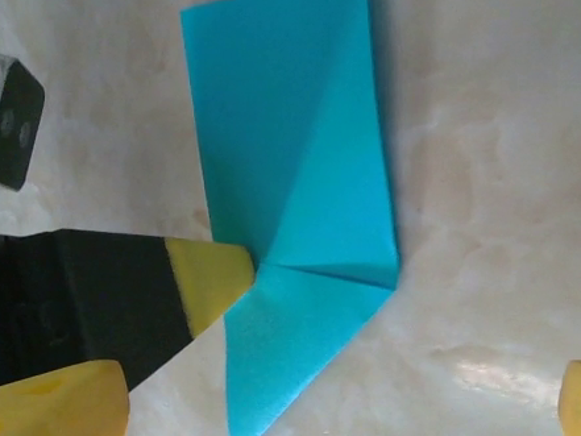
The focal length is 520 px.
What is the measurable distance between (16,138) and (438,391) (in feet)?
0.556

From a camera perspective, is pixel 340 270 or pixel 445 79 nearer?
pixel 445 79

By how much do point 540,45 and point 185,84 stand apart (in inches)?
5.94

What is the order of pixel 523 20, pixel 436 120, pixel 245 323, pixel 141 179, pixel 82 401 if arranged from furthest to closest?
pixel 141 179 > pixel 245 323 > pixel 436 120 > pixel 523 20 > pixel 82 401

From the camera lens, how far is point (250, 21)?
0.184m

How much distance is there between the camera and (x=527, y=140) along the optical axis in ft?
0.398

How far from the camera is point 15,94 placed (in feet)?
0.614

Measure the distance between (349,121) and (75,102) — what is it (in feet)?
0.680

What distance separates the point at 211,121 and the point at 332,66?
68mm

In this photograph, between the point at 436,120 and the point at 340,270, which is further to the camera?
the point at 340,270

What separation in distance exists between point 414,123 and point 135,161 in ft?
0.554

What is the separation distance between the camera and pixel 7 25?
0.366 m

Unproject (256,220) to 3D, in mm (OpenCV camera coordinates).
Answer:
(-13, 1, 203)

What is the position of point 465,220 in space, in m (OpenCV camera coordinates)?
(0.048, 0.001, 0.138)

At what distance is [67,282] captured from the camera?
0.542ft

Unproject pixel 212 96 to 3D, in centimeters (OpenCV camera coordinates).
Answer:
(-3.1, -4.8, 20.8)

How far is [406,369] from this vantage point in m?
0.164

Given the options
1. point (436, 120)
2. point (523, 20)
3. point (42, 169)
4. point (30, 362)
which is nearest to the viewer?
point (523, 20)

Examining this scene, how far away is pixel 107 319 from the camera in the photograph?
0.168m

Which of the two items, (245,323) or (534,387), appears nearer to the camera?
(534,387)

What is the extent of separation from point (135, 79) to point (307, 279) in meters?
0.137

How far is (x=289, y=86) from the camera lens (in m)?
0.177

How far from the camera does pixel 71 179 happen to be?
13.10 inches
